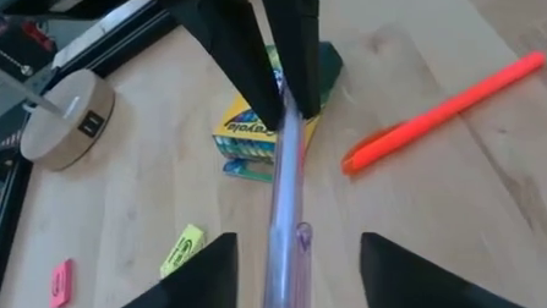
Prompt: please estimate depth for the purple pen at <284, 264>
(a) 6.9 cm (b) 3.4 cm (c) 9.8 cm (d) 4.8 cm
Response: c

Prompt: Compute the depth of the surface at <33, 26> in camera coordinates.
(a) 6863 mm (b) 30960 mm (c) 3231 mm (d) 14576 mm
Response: c

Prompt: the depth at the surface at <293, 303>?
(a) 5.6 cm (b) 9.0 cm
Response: b

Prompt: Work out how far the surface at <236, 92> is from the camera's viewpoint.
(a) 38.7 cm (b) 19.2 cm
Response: a

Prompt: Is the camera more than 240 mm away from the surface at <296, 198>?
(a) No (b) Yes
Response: a

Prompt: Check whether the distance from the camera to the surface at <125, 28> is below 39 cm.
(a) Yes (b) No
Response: b

